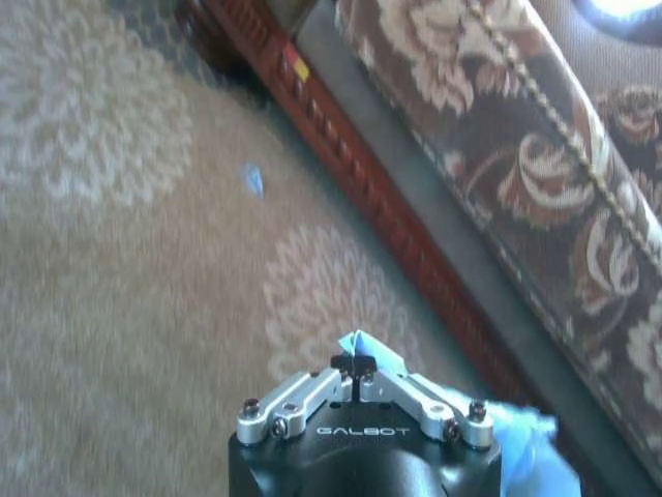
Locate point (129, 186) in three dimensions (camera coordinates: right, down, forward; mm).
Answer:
(-278, -66, 452)

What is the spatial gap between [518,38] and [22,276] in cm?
65.5

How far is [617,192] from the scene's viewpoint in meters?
0.537

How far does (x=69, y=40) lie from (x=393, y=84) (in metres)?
0.477

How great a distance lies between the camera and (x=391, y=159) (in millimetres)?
662

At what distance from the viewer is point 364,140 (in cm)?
66.1

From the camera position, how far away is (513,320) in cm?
72.5

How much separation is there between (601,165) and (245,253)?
0.576 metres

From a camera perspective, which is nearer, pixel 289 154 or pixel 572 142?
pixel 572 142

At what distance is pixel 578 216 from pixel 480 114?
0.208m

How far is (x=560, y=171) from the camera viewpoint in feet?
1.732

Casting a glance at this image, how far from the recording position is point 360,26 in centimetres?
51.8

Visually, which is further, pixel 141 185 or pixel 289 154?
pixel 289 154

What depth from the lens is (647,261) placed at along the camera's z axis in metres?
0.555

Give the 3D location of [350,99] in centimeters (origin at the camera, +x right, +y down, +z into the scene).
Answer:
(2.7, -21.6, 63.7)

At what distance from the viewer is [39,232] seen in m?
0.354

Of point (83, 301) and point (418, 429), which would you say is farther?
point (83, 301)
